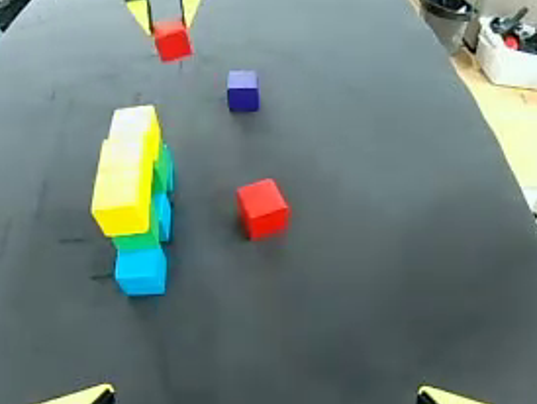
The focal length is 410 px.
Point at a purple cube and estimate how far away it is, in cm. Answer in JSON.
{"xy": [242, 81], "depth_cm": 38.5}
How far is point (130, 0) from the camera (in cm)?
31.9
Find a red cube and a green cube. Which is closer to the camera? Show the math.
Red cube: pixel (259, 202), depth ≈ 30.7 cm
Green cube: pixel (142, 242), depth ≈ 27.2 cm
Depths: 27.2 < 30.7
Closer: green cube
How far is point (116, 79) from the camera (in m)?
0.446
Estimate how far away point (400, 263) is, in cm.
31.1
